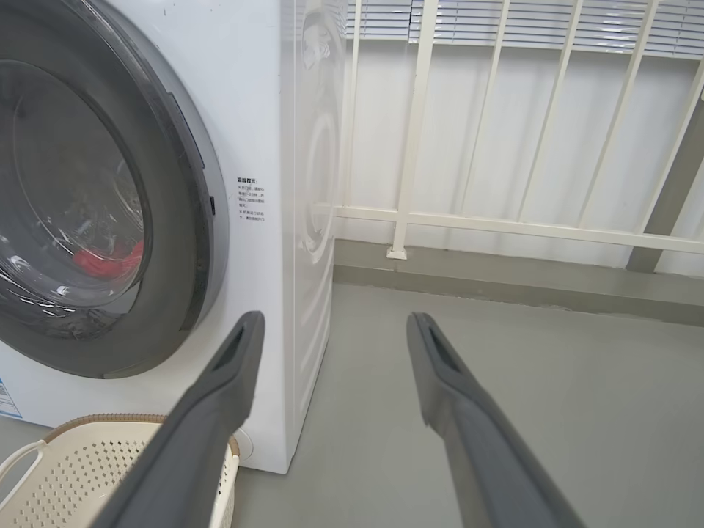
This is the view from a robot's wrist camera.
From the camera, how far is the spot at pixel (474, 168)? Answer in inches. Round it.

Roughly 47 inches.

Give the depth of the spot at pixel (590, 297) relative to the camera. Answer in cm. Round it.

Roughly 113 centimetres.

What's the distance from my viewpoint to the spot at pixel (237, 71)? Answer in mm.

Roughly 332 millimetres.

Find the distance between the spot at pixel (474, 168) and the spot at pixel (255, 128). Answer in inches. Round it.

Roughly 39 inches.

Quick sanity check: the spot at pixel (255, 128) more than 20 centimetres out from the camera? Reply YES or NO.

YES.

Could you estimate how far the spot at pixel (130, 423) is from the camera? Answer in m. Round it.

Roughly 0.51 metres.

